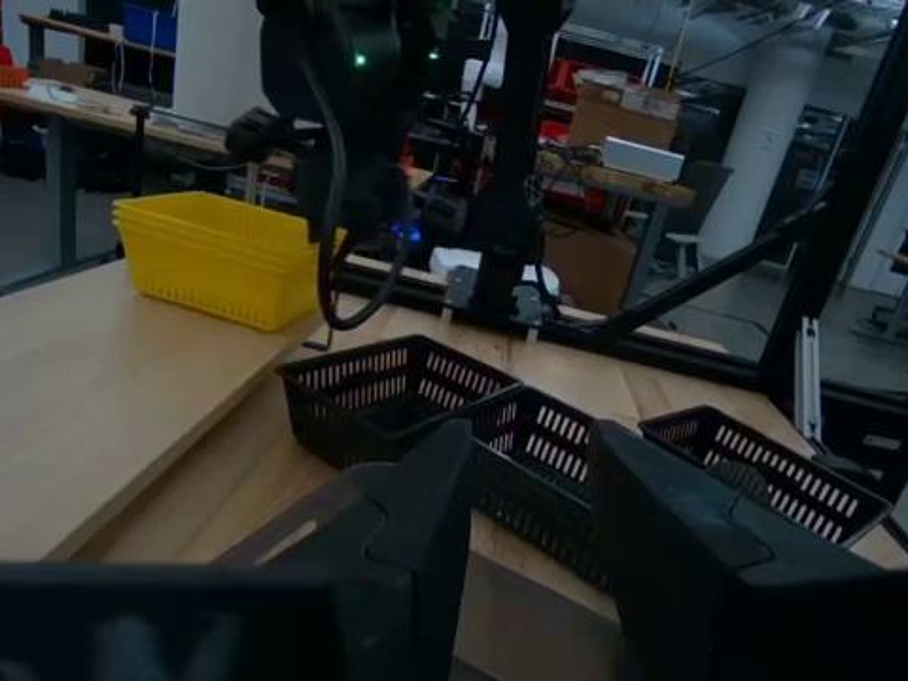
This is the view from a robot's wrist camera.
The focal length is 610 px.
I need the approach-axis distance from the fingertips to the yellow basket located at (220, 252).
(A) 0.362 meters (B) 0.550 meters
(A) 0.362 meters
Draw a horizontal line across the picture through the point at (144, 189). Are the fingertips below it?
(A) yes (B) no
(A) yes
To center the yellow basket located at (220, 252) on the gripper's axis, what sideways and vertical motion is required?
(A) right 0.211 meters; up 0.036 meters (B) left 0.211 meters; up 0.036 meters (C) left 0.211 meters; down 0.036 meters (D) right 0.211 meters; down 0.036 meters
(C) left 0.211 meters; down 0.036 meters
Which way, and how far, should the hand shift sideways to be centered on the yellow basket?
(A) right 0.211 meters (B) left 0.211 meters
(B) left 0.211 meters
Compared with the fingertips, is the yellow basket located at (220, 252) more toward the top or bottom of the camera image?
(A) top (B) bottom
(A) top
